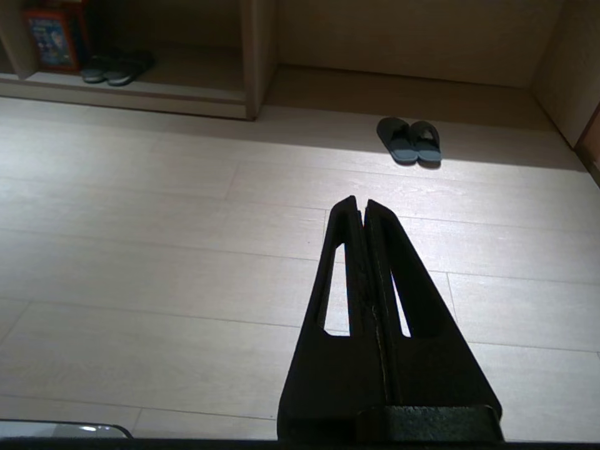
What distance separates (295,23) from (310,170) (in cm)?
84.1

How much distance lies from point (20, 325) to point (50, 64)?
1104 millimetres

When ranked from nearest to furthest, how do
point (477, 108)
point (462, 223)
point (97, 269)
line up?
point (97, 269)
point (462, 223)
point (477, 108)

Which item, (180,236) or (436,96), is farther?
(436,96)

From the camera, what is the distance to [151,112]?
149.7 centimetres

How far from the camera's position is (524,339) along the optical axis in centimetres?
83.8

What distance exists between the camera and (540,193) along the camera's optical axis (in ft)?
4.01

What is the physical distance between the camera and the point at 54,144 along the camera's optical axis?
4.333 feet

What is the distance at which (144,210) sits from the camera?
43.81 inches

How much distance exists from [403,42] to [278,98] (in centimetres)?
61.8

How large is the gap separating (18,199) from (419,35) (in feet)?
5.18

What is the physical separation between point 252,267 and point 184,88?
0.84 meters

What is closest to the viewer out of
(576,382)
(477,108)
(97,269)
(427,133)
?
(576,382)

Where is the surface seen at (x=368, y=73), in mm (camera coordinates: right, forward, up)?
(315, 1825, 695)

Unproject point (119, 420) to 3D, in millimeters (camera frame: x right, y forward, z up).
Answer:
(-304, 697, -330)

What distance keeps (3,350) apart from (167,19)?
1470 mm

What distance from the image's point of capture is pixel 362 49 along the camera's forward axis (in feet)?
5.79

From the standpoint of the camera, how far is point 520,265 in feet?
3.26

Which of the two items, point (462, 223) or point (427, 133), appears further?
point (427, 133)

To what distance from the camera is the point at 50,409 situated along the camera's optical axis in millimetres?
721

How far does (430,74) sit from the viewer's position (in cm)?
179.4

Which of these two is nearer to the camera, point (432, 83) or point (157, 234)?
point (157, 234)

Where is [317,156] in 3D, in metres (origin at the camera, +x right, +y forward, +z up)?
(0.058, 1.328, 0.226)
